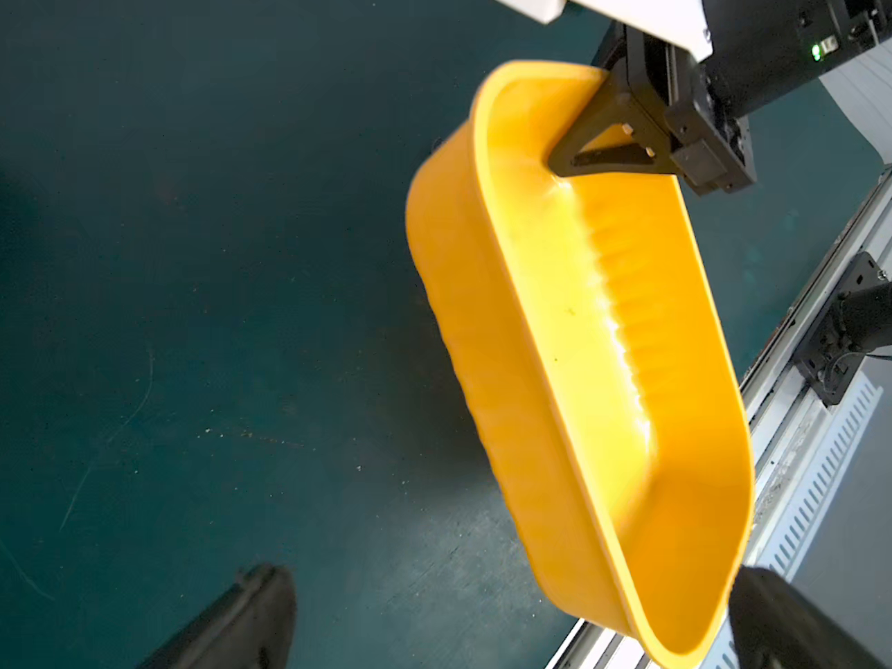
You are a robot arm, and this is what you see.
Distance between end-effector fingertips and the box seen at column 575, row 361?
19.2 cm
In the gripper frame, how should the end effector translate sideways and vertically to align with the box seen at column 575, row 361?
right 3.7 cm / down 5.4 cm
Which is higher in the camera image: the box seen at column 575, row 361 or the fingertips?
the box seen at column 575, row 361
